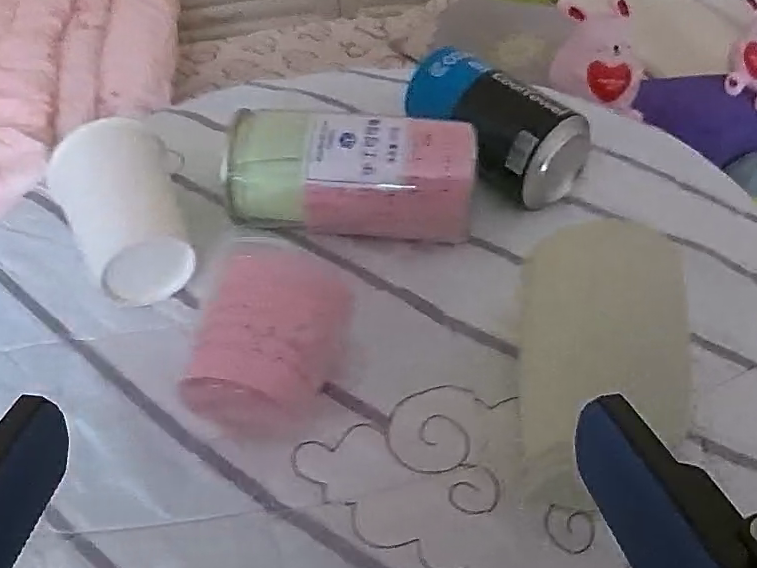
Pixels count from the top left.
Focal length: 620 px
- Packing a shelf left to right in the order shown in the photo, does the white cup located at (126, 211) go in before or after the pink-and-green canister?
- Before
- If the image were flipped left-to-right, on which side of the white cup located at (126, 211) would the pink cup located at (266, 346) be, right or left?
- Left
